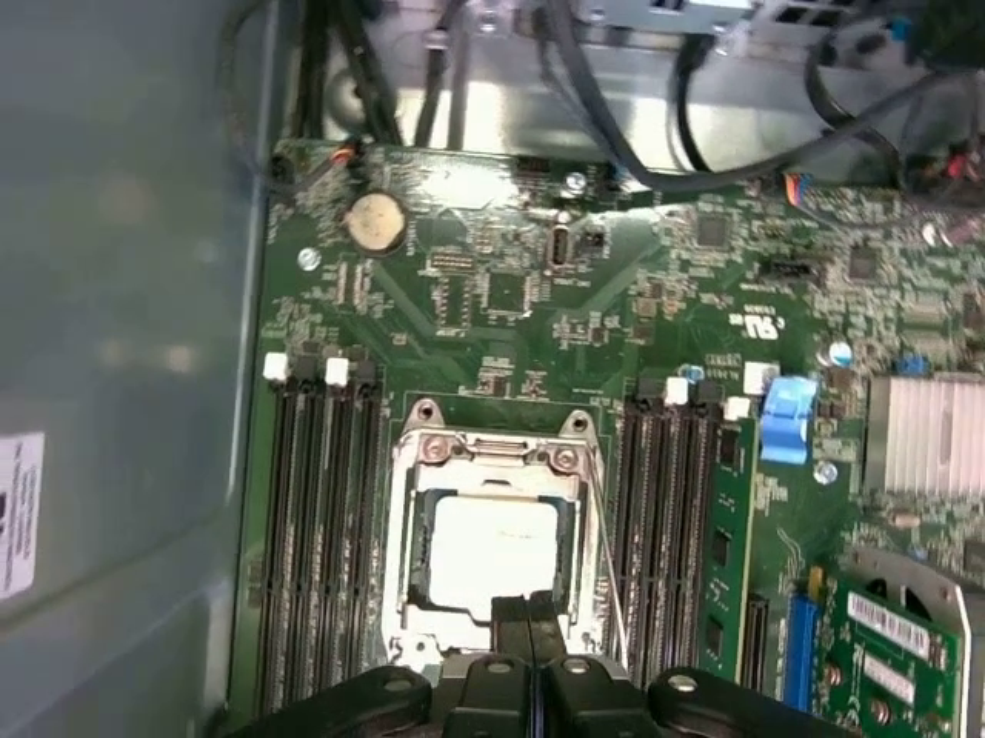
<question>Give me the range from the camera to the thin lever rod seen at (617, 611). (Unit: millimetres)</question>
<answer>219</answer>
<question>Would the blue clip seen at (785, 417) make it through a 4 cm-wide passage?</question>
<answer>Yes.</answer>
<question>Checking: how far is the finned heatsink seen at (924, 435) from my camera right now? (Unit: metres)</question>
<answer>0.215</answer>
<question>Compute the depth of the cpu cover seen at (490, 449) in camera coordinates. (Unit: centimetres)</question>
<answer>21.5</answer>
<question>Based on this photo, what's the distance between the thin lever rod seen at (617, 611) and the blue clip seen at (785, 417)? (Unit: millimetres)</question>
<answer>93</answer>
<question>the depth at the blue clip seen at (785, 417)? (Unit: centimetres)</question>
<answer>22.0</answer>
